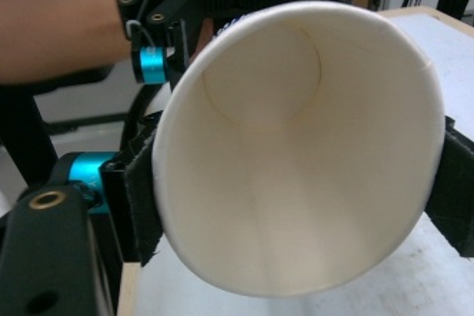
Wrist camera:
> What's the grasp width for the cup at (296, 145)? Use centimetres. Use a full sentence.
The width of the cup at (296, 145) is 8.1 centimetres.
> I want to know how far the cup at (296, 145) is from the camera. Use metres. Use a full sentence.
From where the picture was taken, the cup at (296, 145) is about 0.163 metres away.
